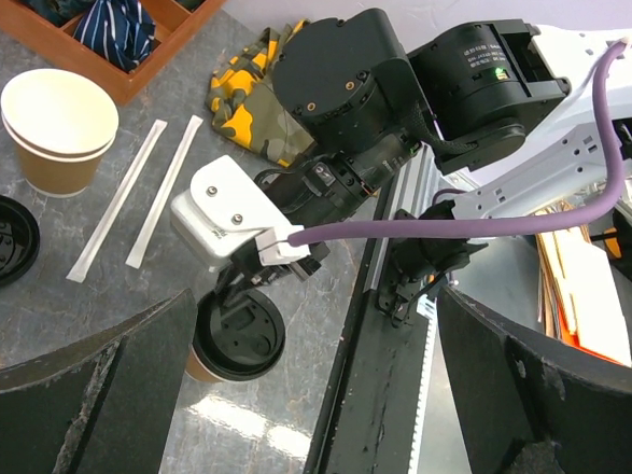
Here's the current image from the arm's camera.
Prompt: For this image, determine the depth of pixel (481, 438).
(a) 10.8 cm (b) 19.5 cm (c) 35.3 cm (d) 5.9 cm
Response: a

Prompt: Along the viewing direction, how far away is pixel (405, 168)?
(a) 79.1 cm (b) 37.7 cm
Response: a

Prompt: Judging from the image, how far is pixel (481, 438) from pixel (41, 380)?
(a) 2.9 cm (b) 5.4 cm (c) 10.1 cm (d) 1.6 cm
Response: c

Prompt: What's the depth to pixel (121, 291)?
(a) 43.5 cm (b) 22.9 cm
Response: a

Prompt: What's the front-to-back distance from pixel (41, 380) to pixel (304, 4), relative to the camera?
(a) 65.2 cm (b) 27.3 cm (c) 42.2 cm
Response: a

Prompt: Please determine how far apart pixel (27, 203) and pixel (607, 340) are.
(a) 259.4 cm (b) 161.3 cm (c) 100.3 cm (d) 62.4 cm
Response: c

